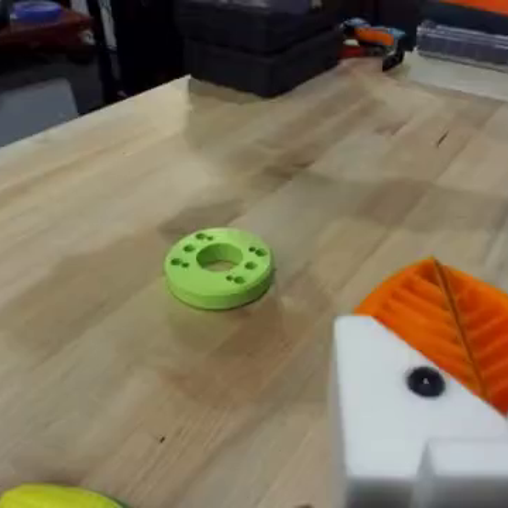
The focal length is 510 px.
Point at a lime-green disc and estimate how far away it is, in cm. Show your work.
Position in the image: (219, 261)
Edge pixels: (164, 268), (273, 268)
Size in pixels = 273 - 164 = 109 px
Physical size ~ 8.8 cm
Depth = focal length * physical size / size in pixels = 510 * 8.8 / 109 = 41.2 cm
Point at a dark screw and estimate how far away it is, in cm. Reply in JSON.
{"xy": [425, 381], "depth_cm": 11.2}
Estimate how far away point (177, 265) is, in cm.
42.0
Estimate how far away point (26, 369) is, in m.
0.355
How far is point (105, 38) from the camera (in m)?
2.632
